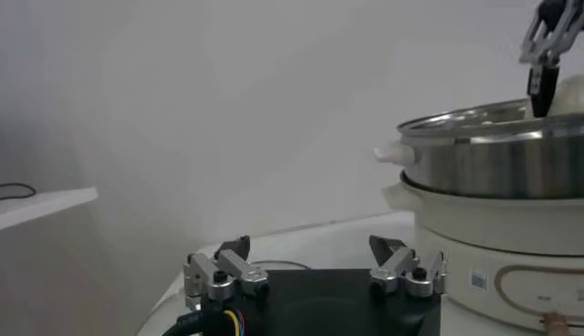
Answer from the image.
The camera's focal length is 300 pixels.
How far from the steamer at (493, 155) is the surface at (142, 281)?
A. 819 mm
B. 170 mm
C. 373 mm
A

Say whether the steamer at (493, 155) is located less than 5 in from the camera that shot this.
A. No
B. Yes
A

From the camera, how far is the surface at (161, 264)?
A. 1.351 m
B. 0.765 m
B

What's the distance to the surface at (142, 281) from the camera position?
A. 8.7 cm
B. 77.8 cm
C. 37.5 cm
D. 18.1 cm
B

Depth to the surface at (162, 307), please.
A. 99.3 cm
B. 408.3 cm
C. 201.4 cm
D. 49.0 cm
D

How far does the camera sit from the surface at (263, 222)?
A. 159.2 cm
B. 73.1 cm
B

